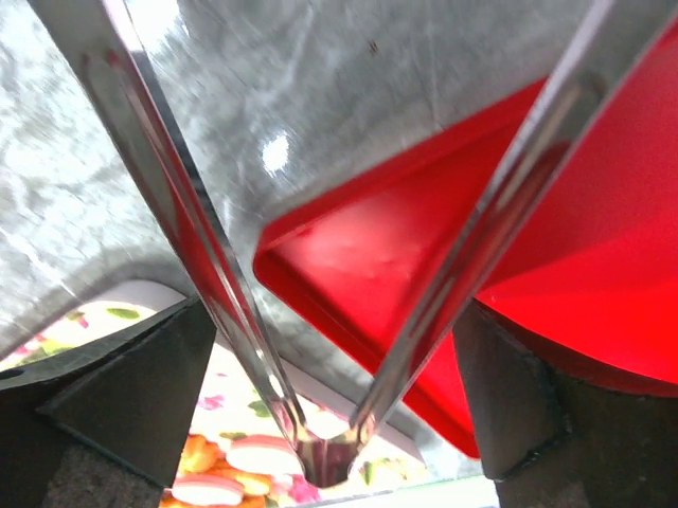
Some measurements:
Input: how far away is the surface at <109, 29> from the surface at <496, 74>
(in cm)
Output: approximately 8.7 cm
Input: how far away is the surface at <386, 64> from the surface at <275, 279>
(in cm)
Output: approximately 7.7 cm
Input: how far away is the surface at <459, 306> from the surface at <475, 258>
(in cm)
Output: approximately 1.7 cm
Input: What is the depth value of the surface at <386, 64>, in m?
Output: approximately 0.098 m
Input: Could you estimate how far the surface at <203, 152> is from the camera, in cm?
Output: approximately 11.8 cm
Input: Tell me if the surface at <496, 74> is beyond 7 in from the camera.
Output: nope
